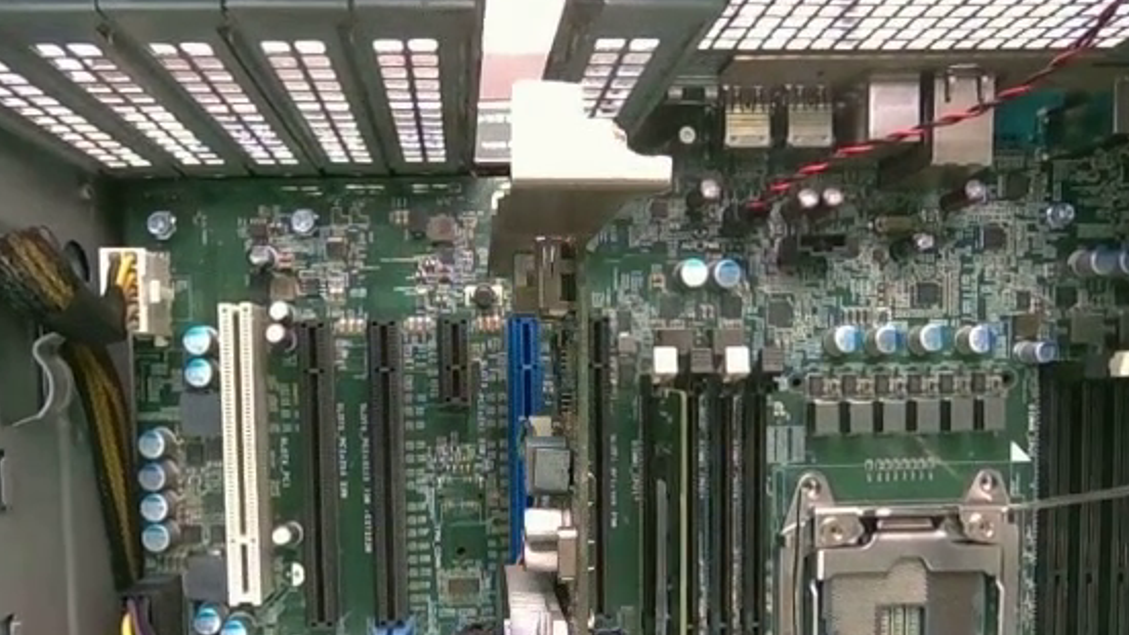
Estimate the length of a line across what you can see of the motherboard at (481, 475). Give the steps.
Actual span ~ 26.9 cm
Endpoints: (142, 480), (1033, 467)
Span in the image = sqrt((1033 - 142)**2 + (480 - 467)**2) = 891 px
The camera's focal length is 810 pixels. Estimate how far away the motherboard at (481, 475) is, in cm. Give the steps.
Distance = focal length * actual span / span in the image = 810 * 26.9 / 891 = 24.5 cm
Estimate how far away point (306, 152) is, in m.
0.215
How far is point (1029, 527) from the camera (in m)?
0.250
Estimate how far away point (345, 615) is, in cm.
24.3
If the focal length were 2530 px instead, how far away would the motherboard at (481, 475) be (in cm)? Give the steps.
Distance = focal length * actual span / span in the image = 2530 * 26.9 / 891 = 76.4 cm
